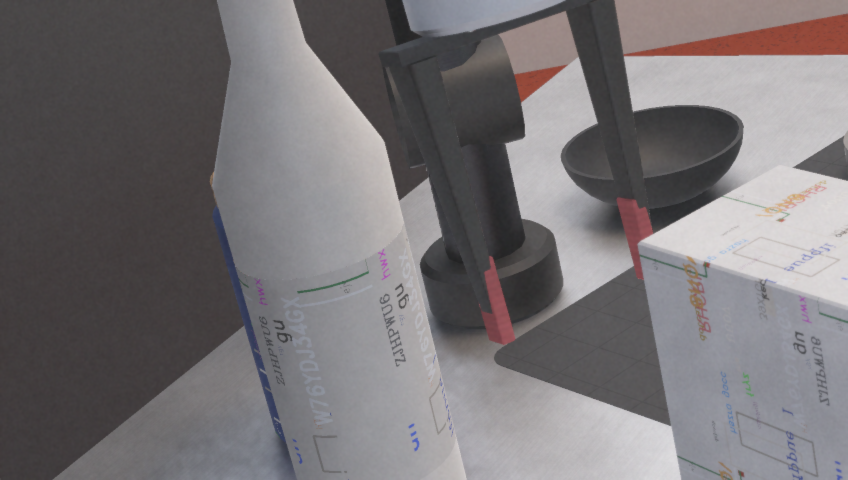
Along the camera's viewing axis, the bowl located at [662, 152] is 44.4 inches out.
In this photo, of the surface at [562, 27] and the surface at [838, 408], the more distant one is the surface at [562, 27].
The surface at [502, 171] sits 37.9 inches from the camera.
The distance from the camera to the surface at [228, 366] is 39.6 inches.
